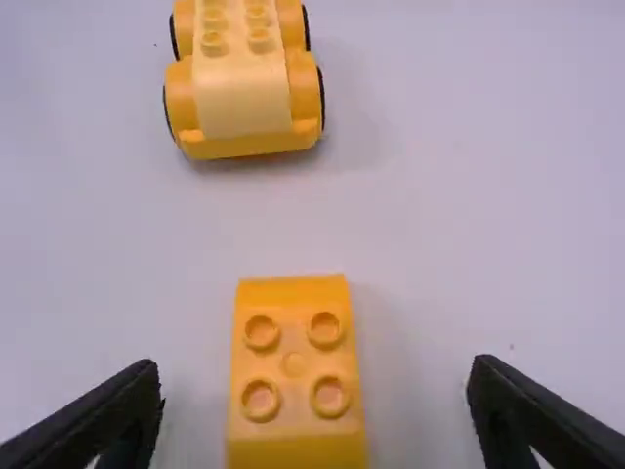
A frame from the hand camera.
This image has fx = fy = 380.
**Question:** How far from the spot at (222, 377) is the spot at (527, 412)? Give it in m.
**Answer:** It's about 0.080 metres.

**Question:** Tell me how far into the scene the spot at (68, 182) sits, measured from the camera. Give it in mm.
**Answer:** The spot at (68, 182) sits about 154 millimetres away.

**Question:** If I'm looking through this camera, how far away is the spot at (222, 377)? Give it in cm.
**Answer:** 11.4 centimetres from the camera.

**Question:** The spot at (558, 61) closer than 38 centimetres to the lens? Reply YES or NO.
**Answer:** YES.

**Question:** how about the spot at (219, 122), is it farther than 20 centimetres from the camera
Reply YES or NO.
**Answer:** NO.

